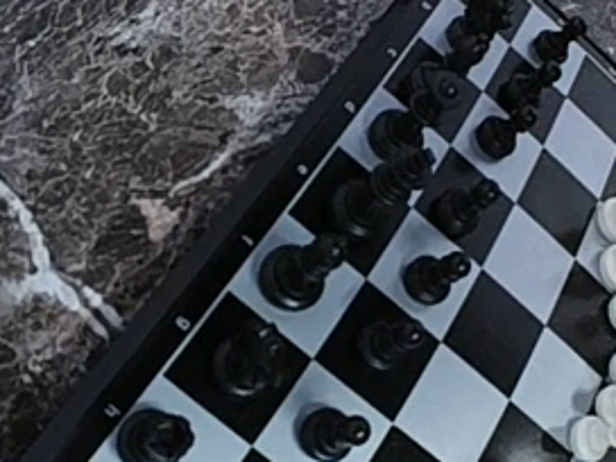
depth from camera for pixel (137, 297)

Around 23 cm

At what distance from the camera does pixel (465, 186) appear?

Around 27 cm

How long would a straight line from pixel (116, 236) to pixel (343, 218) be?

Around 7 cm

